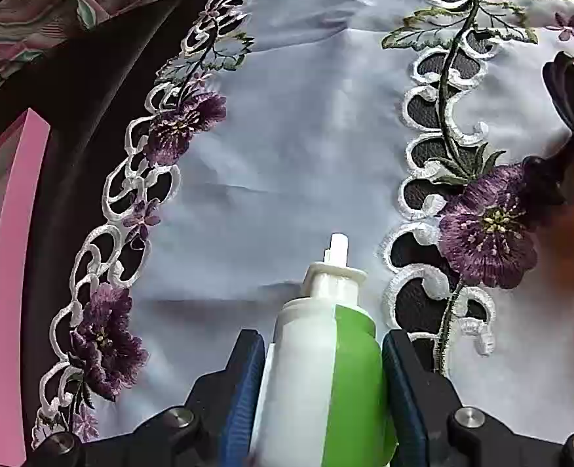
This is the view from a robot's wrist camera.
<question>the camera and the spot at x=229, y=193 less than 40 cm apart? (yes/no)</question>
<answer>yes</answer>
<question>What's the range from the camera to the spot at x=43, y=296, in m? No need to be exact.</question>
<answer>about 0.22 m</answer>
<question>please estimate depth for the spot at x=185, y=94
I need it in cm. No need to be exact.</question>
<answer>about 26 cm</answer>
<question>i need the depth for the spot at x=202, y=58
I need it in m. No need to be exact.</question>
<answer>about 0.27 m</answer>
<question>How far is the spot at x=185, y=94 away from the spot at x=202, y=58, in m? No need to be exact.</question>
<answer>about 0.04 m</answer>
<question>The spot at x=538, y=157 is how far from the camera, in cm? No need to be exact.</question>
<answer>about 15 cm</answer>
